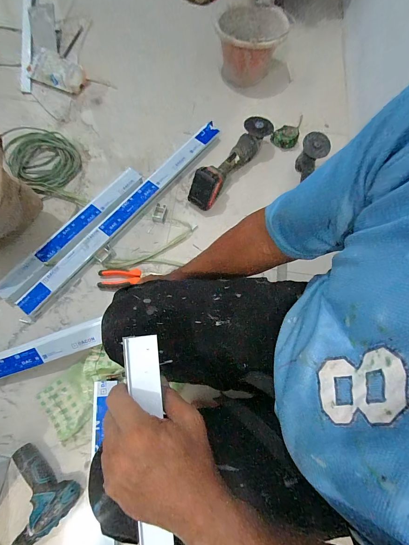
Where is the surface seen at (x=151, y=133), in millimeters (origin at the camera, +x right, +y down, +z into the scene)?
(-250, -611, 1266)

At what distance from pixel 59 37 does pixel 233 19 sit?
31.72 inches

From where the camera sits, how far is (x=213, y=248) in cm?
52.2

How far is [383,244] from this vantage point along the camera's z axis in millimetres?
222

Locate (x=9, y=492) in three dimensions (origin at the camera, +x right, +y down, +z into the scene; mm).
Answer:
(-484, 543, 535)

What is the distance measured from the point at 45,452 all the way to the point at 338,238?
0.77 metres

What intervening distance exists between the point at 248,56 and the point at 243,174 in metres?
0.43

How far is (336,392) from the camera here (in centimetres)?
24.5

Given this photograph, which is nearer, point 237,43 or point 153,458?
point 153,458

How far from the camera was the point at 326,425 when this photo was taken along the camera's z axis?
0.24m

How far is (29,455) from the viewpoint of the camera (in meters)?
0.54

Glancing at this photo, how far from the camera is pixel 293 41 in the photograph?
108.6cm

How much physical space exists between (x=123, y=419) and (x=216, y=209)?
806mm

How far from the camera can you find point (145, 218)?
89.9cm

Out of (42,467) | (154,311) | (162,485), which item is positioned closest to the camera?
(162,485)

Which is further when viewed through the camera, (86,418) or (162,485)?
(86,418)

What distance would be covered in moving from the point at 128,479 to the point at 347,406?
0.20 m

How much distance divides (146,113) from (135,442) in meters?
1.37

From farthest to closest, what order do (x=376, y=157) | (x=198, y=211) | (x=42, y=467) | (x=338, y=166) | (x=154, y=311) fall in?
(x=198, y=211) > (x=42, y=467) > (x=154, y=311) > (x=338, y=166) > (x=376, y=157)

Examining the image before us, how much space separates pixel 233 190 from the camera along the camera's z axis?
38.29 inches

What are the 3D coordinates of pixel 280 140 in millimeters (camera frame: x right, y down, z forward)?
(258, -457, 1046)

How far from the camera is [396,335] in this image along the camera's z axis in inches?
8.04

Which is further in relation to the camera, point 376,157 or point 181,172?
point 181,172
